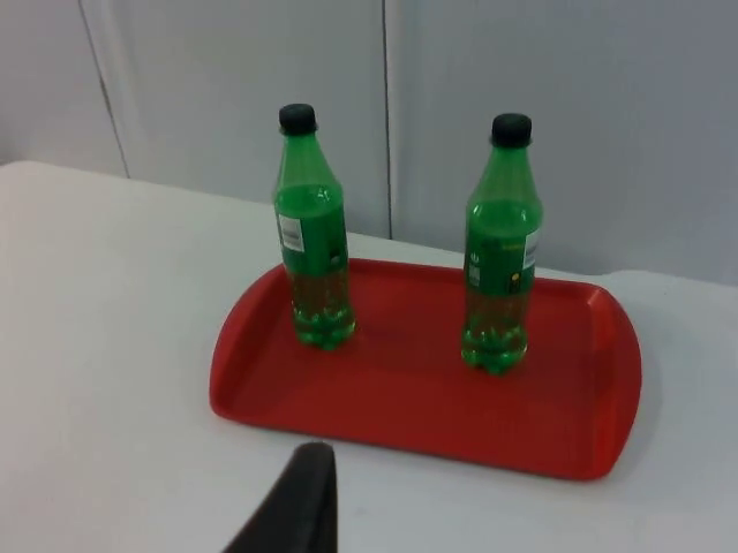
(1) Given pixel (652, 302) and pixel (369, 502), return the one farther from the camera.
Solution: pixel (652, 302)
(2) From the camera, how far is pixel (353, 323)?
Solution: around 70.0 cm
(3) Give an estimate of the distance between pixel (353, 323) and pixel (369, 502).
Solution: around 20.3 cm
